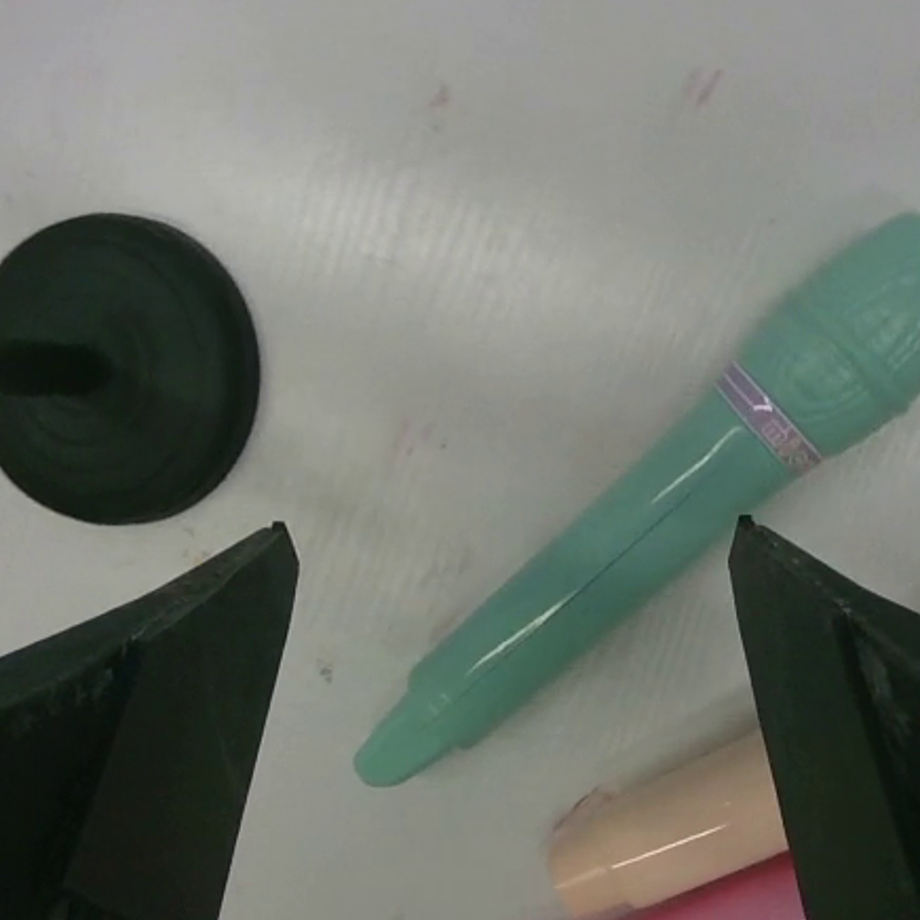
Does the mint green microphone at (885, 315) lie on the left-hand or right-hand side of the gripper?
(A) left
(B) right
B
